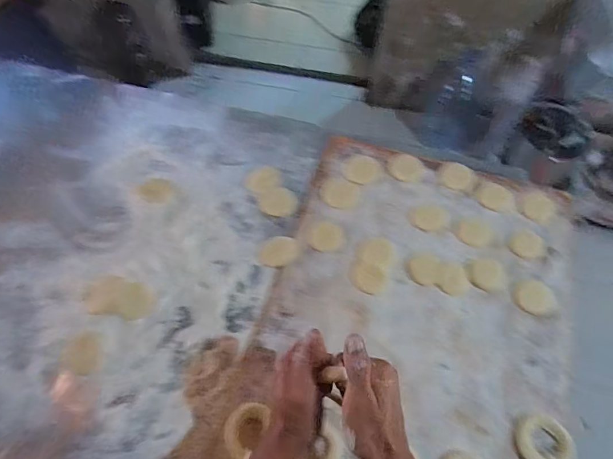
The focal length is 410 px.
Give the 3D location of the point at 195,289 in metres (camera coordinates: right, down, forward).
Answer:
(-0.154, 0.084, 0.587)

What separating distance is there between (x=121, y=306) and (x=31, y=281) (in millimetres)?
144

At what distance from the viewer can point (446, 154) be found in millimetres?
1829

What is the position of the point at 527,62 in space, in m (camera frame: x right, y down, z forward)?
(0.854, -0.645, 1.508)

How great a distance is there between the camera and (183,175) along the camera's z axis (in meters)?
0.685

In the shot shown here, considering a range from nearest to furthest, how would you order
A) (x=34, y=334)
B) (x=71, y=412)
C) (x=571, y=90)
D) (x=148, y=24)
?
(x=71, y=412) → (x=34, y=334) → (x=571, y=90) → (x=148, y=24)

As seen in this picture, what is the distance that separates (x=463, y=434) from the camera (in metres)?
0.475

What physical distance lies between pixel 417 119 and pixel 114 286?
1.577 metres

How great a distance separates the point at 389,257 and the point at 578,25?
133.6 cm

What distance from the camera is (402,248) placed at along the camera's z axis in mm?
602

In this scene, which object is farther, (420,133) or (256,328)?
(420,133)

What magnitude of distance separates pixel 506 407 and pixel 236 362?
0.346 m

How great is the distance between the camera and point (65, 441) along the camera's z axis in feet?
1.636

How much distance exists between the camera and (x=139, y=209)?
652mm

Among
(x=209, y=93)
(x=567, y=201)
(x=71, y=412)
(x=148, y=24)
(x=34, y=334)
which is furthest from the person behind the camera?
(x=209, y=93)

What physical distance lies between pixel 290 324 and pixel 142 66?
5.270ft

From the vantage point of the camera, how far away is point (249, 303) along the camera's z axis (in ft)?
1.905

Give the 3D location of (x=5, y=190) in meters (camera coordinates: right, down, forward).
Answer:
(-0.476, -0.062, 0.688)

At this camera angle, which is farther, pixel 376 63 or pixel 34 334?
pixel 376 63

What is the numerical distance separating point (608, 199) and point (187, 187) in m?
1.794

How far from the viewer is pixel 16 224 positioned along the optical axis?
25.81 inches

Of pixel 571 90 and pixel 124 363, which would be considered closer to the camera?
pixel 124 363

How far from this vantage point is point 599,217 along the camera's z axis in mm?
1704
